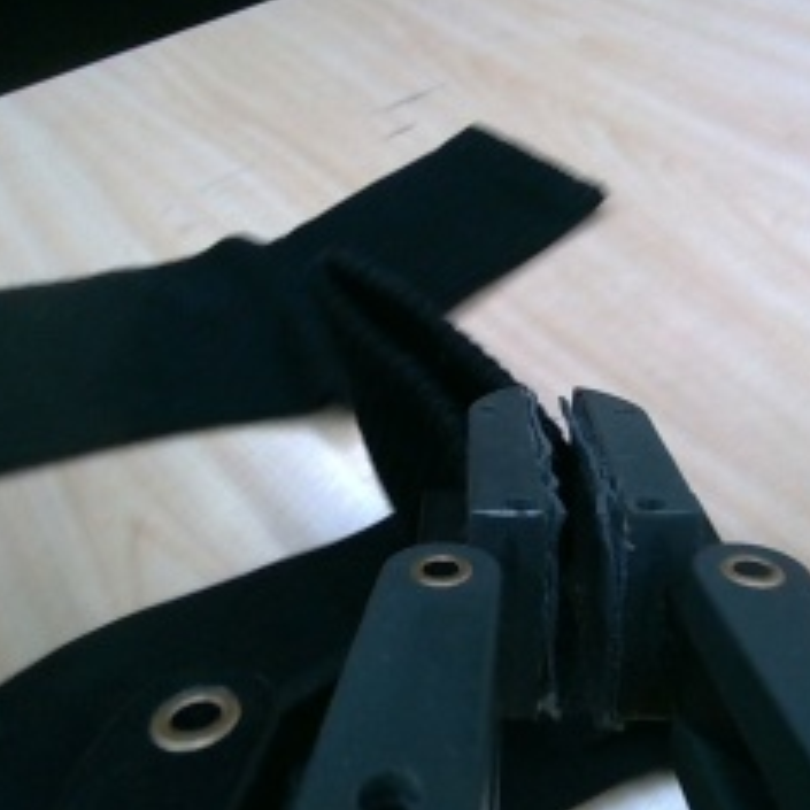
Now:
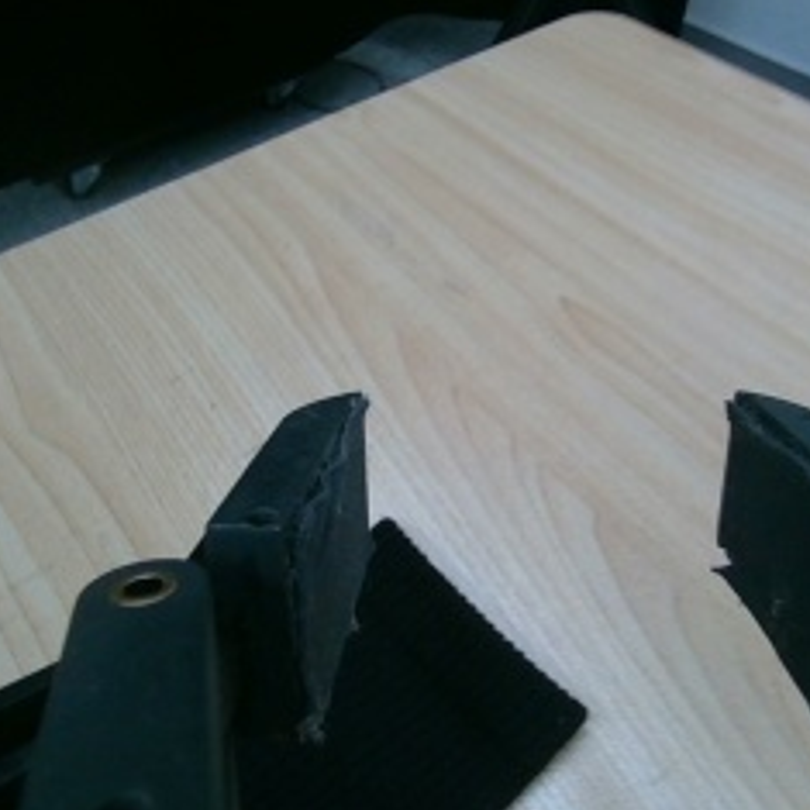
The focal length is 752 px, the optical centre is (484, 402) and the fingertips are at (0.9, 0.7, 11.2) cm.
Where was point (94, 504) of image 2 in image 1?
[279, 145]
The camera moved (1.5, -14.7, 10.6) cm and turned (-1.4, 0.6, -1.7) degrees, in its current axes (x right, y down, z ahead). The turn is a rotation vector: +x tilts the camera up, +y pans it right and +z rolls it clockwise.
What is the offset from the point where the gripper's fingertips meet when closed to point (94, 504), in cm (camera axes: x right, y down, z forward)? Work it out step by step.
Match in image 1: (279, 145)
Lens distortion: small
With the camera's turn undone = (279, 145) rotated by (1.4, -0.6, 1.7) degrees = (277, 117)
Parallax in y = 117 − 504 = -387 px
Pixels from centre = 117 − 402 = -285 px
Depth = (focal length × move down − pixels from centre × move ahead) ÷ parallax = (752 × (-14.7) − (-285) × 10.6) ÷ (-387) = (-11054.4 − (-3021)) ÷ (-387) = -8033.4 ÷ (-387) = 20.8 cm
Right of the camera = (x − centre x) × depth ÷ focal length = (94 − 484) × 20.8 ÷ 752 = -10.8 cm
Down from the camera = (y − centre y) × depth ÷ focal length = (504 − 402) × 20.8 ÷ 752 = 2.8 cm
From the fingertips = (right, down, depth) − fingertips = (-10.8, 2.8, 20.8) − (0.9, 0.7, 11.2) = (-11.7, 2.1, 9.6) cm
Between the fingers? no
